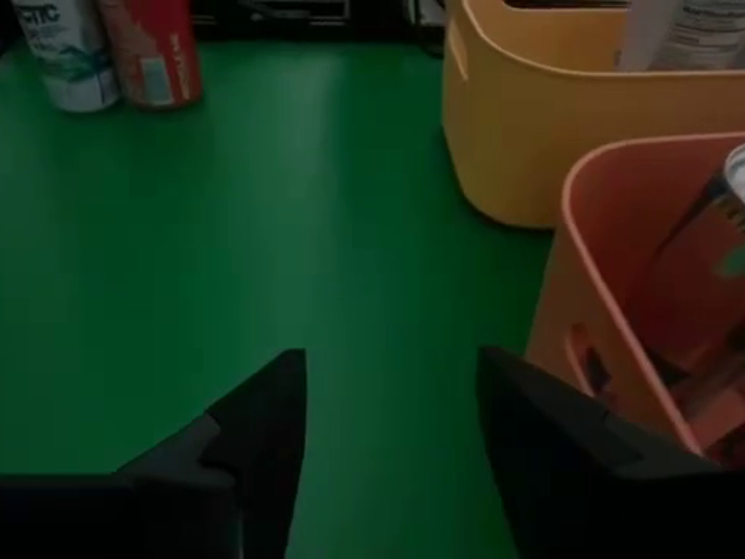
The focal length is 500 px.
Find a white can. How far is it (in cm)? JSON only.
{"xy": [59, 22], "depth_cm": 35.5}
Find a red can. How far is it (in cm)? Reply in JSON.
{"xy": [166, 78], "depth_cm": 39.8}
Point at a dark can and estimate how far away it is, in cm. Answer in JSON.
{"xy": [725, 302], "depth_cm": 17.0}
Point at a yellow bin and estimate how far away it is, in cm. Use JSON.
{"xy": [539, 103], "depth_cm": 26.2}
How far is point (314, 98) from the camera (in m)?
0.436
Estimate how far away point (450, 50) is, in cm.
34.4
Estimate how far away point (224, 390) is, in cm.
25.7
